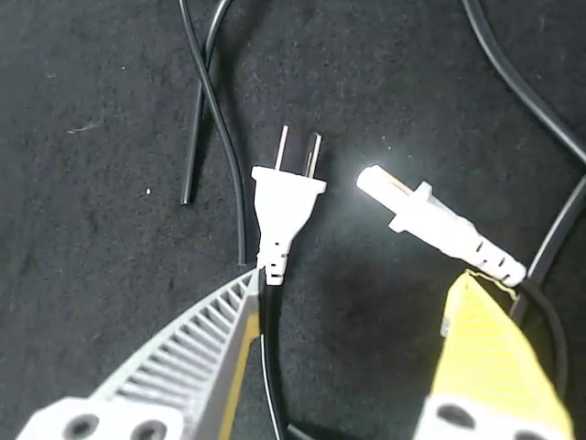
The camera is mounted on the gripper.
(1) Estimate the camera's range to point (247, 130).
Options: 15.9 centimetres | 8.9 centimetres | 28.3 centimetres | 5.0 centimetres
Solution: 15.9 centimetres
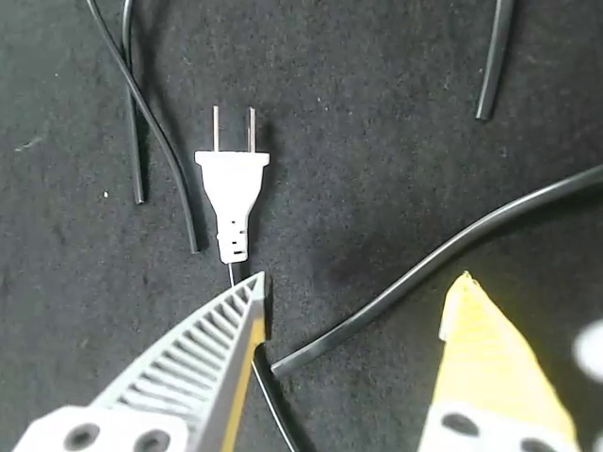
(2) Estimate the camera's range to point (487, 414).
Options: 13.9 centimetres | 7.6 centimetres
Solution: 7.6 centimetres
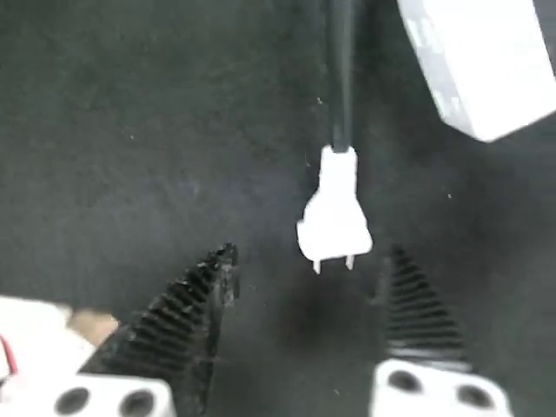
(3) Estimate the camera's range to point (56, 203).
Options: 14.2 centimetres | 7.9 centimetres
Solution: 14.2 centimetres
